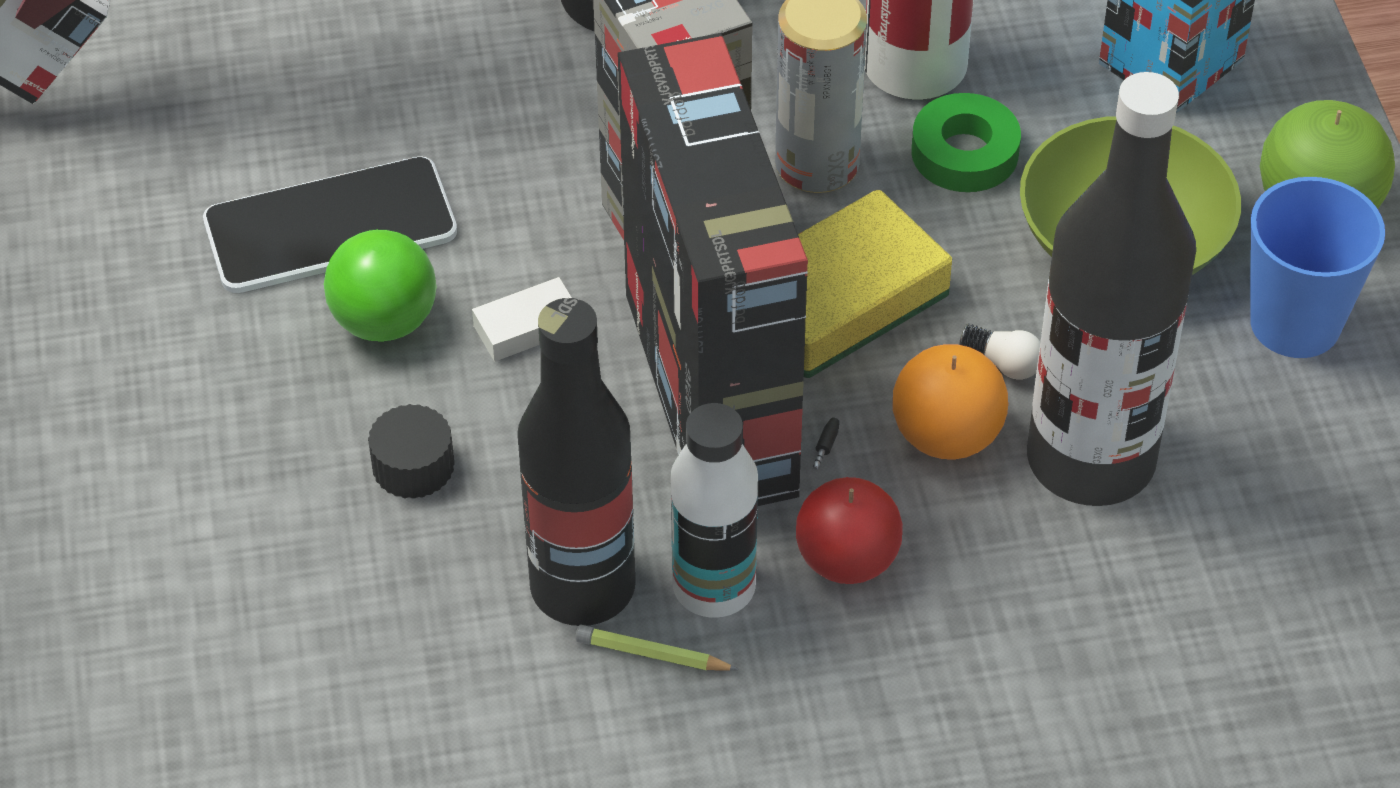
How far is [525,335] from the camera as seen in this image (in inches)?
72.25

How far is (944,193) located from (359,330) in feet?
1.25

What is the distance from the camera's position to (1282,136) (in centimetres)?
186.7

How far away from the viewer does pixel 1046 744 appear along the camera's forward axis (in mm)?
1672

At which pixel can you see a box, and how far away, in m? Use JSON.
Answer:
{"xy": [712, 253], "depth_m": 1.614}

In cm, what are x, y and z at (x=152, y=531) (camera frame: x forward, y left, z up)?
(176.3, 31.4, -7.9)

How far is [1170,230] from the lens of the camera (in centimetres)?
161.7

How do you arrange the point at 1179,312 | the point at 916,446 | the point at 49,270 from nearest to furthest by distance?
1. the point at 1179,312
2. the point at 916,446
3. the point at 49,270

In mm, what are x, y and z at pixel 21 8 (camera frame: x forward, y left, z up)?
(1875, 414, 235)

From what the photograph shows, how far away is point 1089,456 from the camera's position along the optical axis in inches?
68.37

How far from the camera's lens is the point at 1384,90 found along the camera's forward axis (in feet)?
10.43

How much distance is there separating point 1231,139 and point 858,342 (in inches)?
11.69

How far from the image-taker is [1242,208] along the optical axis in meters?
1.92

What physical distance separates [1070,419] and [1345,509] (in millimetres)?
180

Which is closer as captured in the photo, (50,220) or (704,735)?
(704,735)

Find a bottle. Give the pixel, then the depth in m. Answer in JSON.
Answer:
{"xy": [1114, 313], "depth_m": 1.638}

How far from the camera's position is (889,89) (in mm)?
1966

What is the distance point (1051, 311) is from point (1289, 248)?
236 millimetres

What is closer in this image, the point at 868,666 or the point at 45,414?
the point at 868,666
